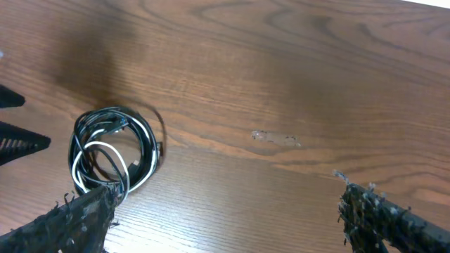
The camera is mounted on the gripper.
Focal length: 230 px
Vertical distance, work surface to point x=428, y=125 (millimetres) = 0
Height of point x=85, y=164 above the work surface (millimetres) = 16
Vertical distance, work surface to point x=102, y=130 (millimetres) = 16
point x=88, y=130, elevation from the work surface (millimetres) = 19
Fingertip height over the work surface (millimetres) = 275
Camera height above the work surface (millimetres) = 375
